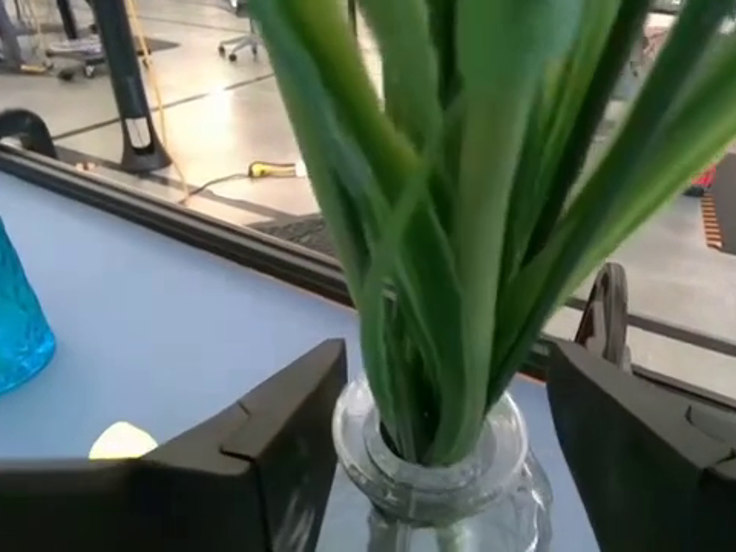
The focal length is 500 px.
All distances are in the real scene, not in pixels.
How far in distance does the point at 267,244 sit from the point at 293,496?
0.330 m

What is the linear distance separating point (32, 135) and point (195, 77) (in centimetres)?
427.1

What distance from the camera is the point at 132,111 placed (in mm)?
2753

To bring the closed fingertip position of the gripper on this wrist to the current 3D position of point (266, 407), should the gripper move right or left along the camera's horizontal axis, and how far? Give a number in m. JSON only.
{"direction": "left", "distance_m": 0.034}

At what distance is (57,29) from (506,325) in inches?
211.47

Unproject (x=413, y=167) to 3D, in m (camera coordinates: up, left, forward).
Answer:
(0.014, -0.006, 0.065)

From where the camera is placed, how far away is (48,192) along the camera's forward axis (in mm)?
490

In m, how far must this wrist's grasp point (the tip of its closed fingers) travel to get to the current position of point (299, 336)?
0.226

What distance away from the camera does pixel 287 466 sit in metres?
0.069

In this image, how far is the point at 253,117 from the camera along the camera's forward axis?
3712 millimetres

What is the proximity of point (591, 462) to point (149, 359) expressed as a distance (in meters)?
0.279

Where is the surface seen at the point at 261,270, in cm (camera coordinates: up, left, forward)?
(0.4, 8.0, 38.6)

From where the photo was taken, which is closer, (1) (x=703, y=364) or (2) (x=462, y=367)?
(2) (x=462, y=367)

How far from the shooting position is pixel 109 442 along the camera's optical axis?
0.726ft

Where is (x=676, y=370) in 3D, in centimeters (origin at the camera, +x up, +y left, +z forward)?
(-29.6, -97.0, 148.5)

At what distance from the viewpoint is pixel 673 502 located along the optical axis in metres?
0.061

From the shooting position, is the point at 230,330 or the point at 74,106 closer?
the point at 230,330

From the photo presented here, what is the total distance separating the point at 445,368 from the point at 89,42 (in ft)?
16.726

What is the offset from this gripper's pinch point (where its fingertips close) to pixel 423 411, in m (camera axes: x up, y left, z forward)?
(-0.006, 0.009, -0.016)

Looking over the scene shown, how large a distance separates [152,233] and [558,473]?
36.0 cm

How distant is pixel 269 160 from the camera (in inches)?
119.89

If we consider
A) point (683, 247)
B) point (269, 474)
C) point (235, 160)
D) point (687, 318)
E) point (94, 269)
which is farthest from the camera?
point (235, 160)

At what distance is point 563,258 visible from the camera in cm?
7.1

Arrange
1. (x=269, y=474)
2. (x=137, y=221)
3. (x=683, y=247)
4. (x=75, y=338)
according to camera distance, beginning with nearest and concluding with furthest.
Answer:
(x=269, y=474) < (x=75, y=338) < (x=137, y=221) < (x=683, y=247)

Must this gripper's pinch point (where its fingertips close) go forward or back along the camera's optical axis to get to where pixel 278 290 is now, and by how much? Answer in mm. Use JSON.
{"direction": "forward", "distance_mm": 259}

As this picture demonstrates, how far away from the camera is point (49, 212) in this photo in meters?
0.459
